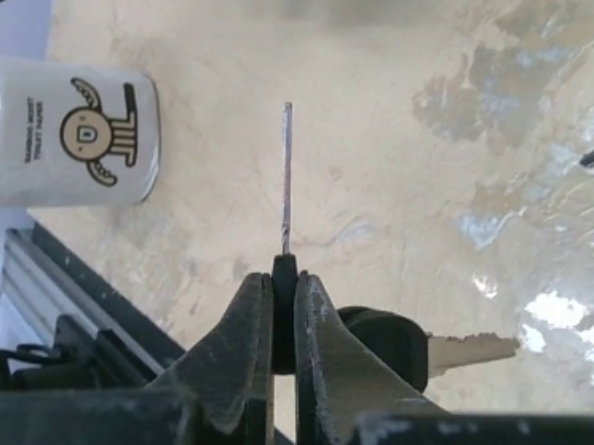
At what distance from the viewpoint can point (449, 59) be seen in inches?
10.27

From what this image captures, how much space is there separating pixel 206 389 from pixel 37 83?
0.369 metres

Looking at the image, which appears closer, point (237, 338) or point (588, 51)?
point (237, 338)

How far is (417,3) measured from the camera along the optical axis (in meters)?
0.274

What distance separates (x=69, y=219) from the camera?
58.1cm

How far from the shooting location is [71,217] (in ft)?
1.907

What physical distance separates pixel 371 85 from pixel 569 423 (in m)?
0.273

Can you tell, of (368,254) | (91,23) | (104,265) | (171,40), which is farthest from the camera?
(91,23)

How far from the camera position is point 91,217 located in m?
0.541

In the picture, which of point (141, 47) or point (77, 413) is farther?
point (141, 47)

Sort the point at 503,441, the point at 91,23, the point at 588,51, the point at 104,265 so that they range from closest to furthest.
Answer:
the point at 503,441, the point at 588,51, the point at 104,265, the point at 91,23

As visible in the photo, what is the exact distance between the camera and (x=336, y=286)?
310mm

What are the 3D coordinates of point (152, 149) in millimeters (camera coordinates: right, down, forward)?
(-103, -52, 445)

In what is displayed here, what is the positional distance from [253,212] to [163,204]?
0.107 m

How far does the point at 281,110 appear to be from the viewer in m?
0.345

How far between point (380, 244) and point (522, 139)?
0.082 metres

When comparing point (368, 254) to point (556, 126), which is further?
point (368, 254)

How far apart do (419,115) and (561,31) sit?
0.068 meters

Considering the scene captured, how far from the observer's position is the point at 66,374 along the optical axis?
0.477 meters

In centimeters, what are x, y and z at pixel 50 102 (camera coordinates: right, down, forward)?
(-15.8, -7.7, 39.8)

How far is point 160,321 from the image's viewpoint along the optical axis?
44.5cm

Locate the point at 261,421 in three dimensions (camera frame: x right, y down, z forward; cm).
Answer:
(-0.4, 2.2, 6.9)

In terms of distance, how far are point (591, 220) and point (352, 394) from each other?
16.7 cm
